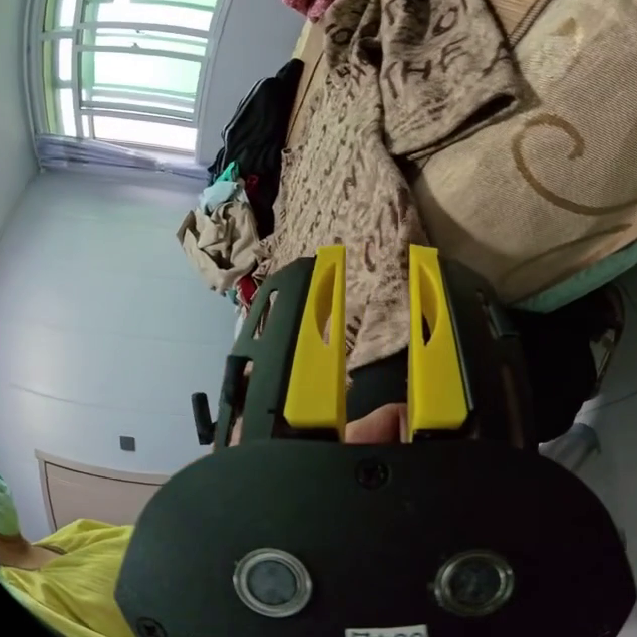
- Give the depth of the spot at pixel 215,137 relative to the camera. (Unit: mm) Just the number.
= 2220
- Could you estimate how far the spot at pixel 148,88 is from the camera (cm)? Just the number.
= 176.3
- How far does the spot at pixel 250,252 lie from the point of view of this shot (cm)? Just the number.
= 97.0
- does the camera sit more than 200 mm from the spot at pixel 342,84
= Yes.
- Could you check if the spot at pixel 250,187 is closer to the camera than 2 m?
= Yes.
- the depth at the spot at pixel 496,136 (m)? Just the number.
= 0.127
